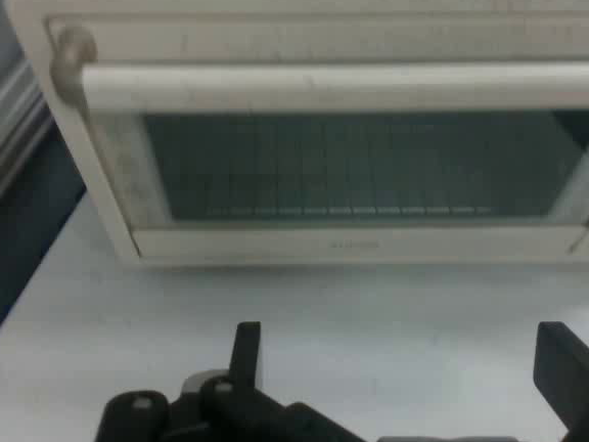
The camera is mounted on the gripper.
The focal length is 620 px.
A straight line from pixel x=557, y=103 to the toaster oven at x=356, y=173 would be 6.4 inches long.
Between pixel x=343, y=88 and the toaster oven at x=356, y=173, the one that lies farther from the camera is the toaster oven at x=356, y=173.
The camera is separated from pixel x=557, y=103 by 13.8 inches.
